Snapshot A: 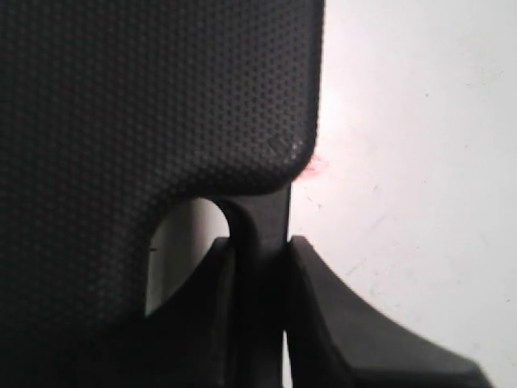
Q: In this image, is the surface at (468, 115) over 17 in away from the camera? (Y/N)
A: N
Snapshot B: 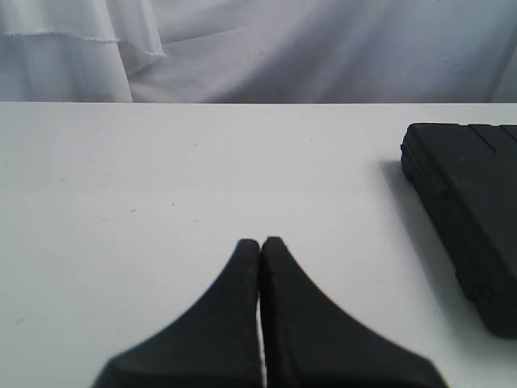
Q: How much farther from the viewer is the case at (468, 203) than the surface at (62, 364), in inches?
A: 2.5 in
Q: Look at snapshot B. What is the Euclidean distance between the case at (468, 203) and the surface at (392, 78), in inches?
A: 23.6 in
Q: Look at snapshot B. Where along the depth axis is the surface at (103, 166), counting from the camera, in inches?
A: 19.8 in
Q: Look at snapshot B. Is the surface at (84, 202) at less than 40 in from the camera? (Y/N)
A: Y
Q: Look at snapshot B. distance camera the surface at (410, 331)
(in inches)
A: 12.0 in
